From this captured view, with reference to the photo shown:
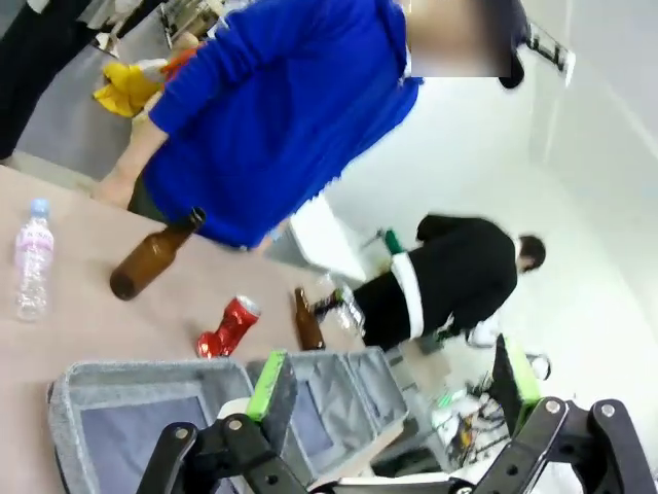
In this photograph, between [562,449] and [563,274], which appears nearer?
[562,449]

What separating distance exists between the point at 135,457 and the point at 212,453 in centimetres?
39.3

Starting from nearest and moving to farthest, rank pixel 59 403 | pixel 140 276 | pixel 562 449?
pixel 562 449 → pixel 59 403 → pixel 140 276

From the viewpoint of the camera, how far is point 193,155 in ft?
2.347

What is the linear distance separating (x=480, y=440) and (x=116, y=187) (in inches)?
90.83

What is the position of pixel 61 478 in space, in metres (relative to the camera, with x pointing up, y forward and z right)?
(-0.231, 0.258, -0.275)

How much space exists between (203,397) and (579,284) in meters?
3.274

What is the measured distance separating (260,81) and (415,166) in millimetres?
2746

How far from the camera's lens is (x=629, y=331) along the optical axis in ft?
7.617

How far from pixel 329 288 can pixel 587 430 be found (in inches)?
48.38

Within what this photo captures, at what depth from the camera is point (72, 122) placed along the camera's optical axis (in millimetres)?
1601

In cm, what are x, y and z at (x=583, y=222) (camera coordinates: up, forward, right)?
(27.2, 285.9, 233.5)

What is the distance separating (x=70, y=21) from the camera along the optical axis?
2.249 ft

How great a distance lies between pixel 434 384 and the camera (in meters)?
2.252

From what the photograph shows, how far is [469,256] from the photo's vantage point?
1465 millimetres

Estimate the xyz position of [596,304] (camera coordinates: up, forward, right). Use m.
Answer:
(-0.441, 2.594, 2.294)

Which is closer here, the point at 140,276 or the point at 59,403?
the point at 59,403

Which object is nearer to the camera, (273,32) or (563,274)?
(273,32)

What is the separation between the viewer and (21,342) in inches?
12.47

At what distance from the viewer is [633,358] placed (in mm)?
2235

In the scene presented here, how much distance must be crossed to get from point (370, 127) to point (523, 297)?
9.614ft

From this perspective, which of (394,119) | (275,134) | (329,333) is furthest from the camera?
(329,333)

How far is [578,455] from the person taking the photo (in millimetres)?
76
